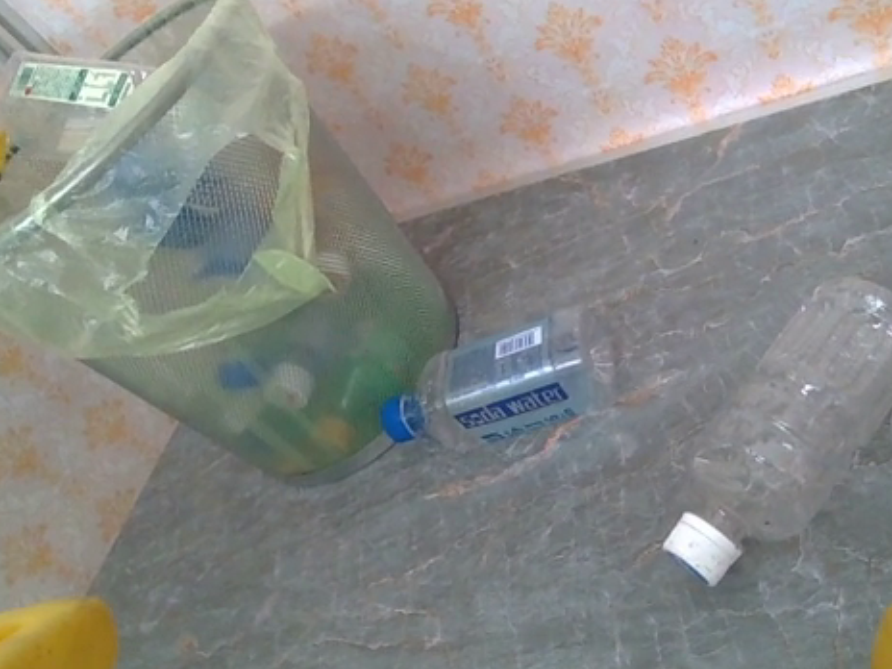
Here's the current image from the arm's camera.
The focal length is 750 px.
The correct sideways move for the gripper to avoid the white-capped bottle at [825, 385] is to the left.
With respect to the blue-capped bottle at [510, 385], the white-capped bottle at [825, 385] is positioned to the right in the frame.
